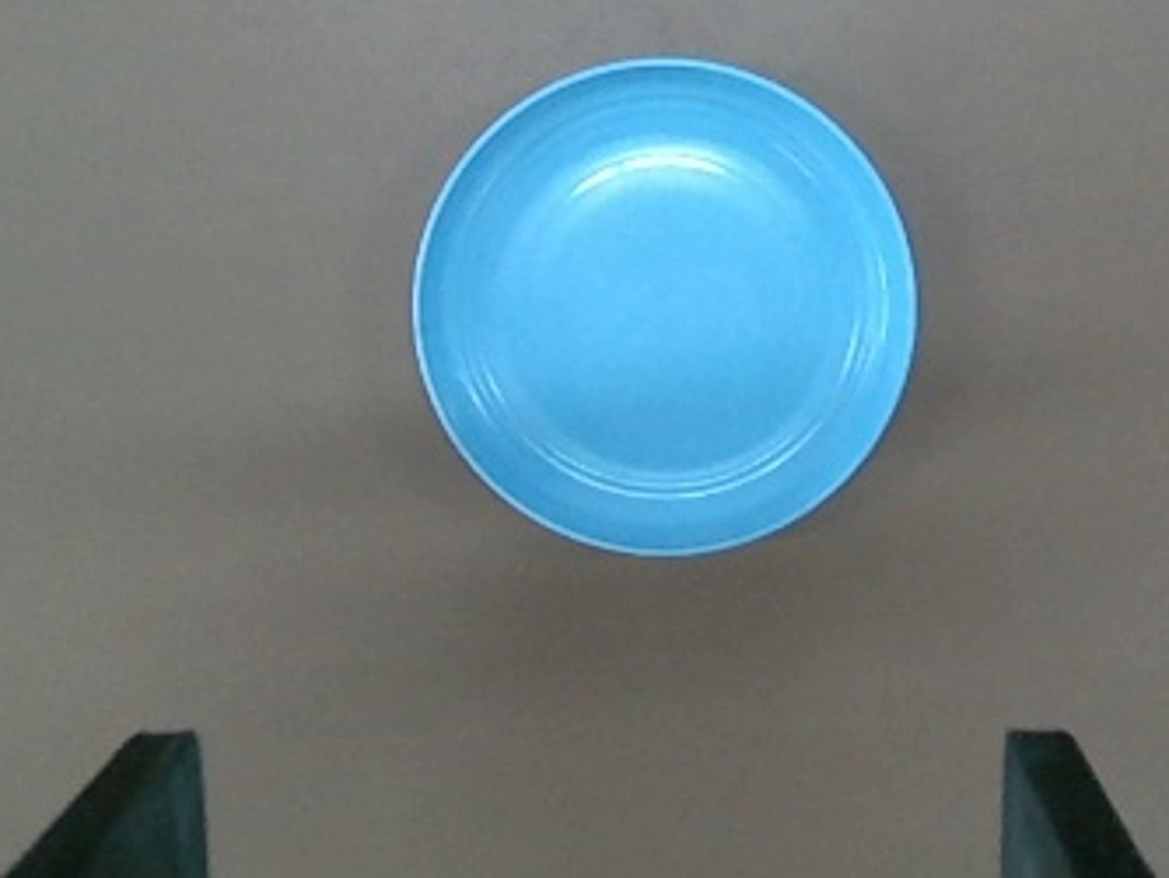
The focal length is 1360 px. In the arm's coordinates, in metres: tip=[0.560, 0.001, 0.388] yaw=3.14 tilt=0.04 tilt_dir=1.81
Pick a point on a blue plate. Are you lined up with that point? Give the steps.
Blue plate: pixel (659, 306)
Going straight down, the gripper lands at: (660, 282)
Offset right in the image ≈ 0.000 m
Offset up in the image ≈ -0.010 m
Image right, in the arm's axes = (cos(yaw), sin(yaw)) = (cos(3.14), sin(3.14)) = (-1.000, 0.002)
Image up, in the arm's axes = (-sin(yaw), cos(yaw)) = (-0.002, -1.000)
Move = offset right × image right + offset up × image up = 0.000 × (-1.000, 0.002) + (-0.010) × (-0.002, -1.000) = (0.000, 0.010) m
Goal = tip + move = (0.560, 0.001) + (0.000, 0.010) = (0.560, 0.011) m
Distance to move = √(0.000² + 0.010²) = 0.010 m
Lined up (within 0.02 m)? 0.010 < 0.02, so yes
